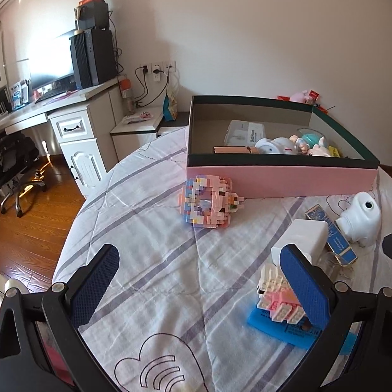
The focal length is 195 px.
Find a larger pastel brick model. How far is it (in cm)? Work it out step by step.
Pixel: (209, 203)
Edge pixels: (208, 228), (214, 175)
Span in the image = sqrt((214 - 208)^2 + (228 - 175)^2) = 53 px
Physical span: about 5.0 cm
Distance = focal length * physical span / span in the image = 195 * 5.0 / 53 = 18.4 cm
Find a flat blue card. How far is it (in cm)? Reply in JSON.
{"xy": [269, 324], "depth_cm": 10.7}
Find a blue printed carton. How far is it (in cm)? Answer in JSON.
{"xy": [340, 238], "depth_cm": 15.6}
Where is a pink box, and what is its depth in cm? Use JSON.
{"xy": [281, 180], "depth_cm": 20.6}
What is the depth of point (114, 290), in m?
0.136
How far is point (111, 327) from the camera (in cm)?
11.1
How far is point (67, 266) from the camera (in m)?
0.149
